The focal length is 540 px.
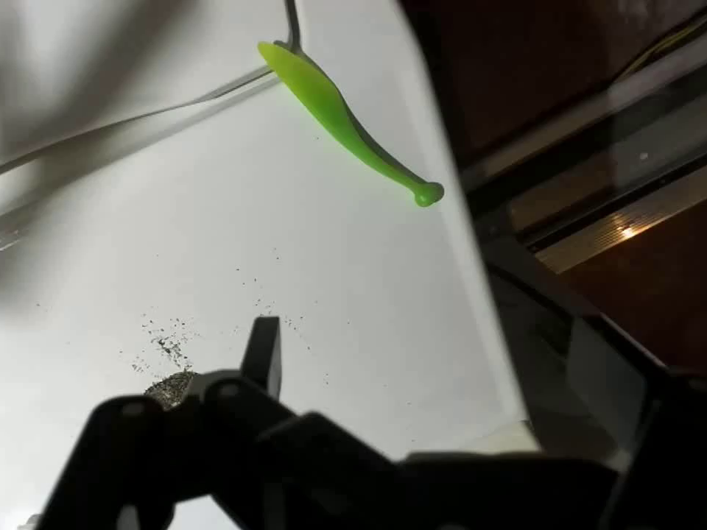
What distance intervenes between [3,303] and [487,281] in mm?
401

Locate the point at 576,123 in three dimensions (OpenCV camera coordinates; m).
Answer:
(0.510, -0.326, 1.274)

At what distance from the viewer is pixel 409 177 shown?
43.2 centimetres

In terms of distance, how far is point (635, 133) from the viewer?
1.314 metres

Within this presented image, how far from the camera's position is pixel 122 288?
42.2cm

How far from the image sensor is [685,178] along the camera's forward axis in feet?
4.582

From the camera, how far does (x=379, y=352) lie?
51.0 centimetres

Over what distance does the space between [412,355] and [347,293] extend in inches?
3.92

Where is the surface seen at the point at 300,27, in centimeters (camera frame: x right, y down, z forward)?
(-3.8, -16.8, 38.2)

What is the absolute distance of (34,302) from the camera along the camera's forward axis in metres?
0.409

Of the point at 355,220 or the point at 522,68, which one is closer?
the point at 355,220

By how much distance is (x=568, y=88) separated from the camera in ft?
4.047

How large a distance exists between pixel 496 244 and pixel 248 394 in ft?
4.191

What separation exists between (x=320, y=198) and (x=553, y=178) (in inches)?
41.09

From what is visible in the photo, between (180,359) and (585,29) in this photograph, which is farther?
(585,29)

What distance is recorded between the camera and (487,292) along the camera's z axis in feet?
1.631

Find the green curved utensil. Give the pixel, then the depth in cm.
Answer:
(330, 111), 39.8 cm

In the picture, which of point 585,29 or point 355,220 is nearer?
point 355,220
